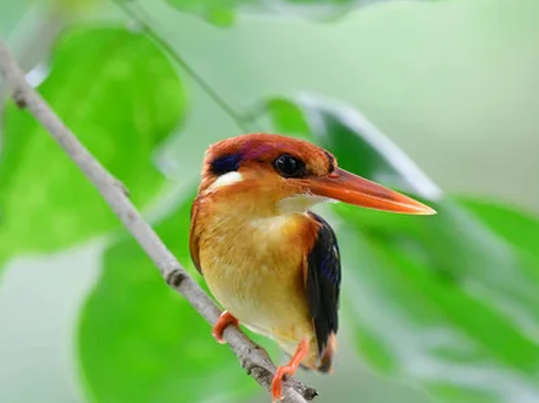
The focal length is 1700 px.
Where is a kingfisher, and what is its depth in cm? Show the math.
Position in the image: (278, 241)
Edges: (267, 134), (281, 396)
Size in the image = √((281 - 267)² + (396 - 134)²) = 262 px
Actual size ≈ 7.1 cm
Depth = focal length × actual size / size in the image = 1700 × 7.1 / 262 = 46.1 cm
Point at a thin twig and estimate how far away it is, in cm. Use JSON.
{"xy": [122, 6], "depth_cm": 53.2}
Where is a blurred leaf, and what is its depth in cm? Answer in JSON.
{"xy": [463, 287], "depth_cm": 51.5}
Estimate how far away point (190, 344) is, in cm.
54.2
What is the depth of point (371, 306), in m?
0.54
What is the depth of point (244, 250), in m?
0.46
